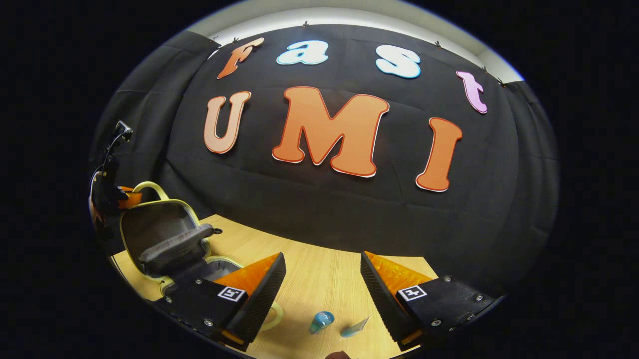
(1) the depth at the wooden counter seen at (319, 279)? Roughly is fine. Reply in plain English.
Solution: The distance from the camera to the wooden counter seen at (319, 279) is 44 centimeters.
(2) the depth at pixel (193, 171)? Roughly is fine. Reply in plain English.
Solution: The distance from the camera to pixel (193, 171) is 65 centimeters.
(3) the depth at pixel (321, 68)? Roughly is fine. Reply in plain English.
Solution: The distance from the camera to pixel (321, 68) is 45 centimeters.
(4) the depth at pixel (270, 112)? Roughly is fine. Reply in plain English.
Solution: The distance from the camera to pixel (270, 112) is 52 centimeters.
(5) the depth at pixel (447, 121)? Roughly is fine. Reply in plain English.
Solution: The distance from the camera to pixel (447, 121) is 40 centimeters.
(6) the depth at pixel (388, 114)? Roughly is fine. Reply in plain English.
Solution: The distance from the camera to pixel (388, 114) is 45 centimeters.
